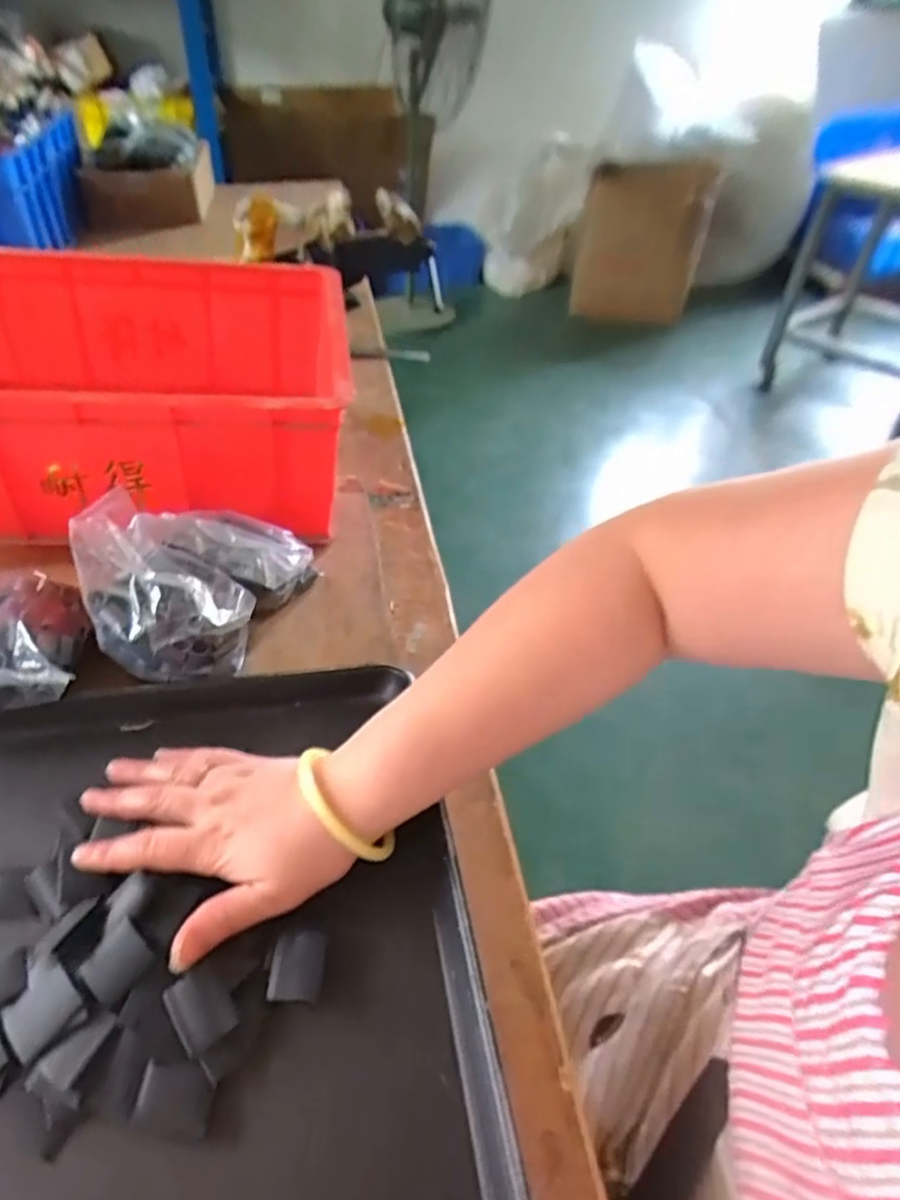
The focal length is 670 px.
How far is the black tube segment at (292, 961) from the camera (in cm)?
33.0
